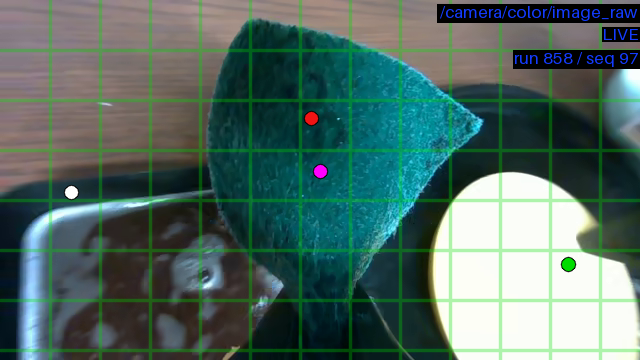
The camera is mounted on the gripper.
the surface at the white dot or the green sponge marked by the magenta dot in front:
The green sponge marked by the magenta dot.
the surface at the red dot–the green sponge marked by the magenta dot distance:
13 mm.
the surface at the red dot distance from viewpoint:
79 mm.
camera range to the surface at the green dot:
282 mm.
